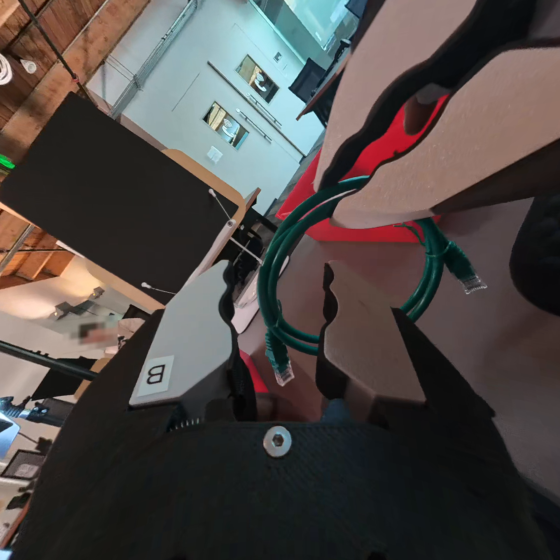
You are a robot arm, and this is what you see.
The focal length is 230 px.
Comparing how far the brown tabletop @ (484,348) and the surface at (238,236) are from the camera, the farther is the surface at (238,236).
